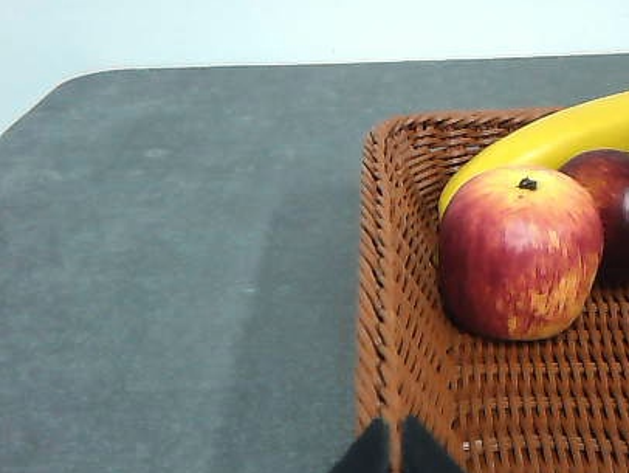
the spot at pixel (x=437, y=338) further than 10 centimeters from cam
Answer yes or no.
Yes.
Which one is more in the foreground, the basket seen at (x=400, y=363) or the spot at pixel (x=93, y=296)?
The basket seen at (x=400, y=363).
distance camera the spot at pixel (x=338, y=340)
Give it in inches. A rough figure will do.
13 inches.
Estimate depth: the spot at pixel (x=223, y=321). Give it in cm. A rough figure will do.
36 centimeters.
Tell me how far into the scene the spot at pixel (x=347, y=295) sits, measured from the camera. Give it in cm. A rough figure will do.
37 centimeters.
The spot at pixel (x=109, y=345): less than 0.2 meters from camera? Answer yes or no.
No.
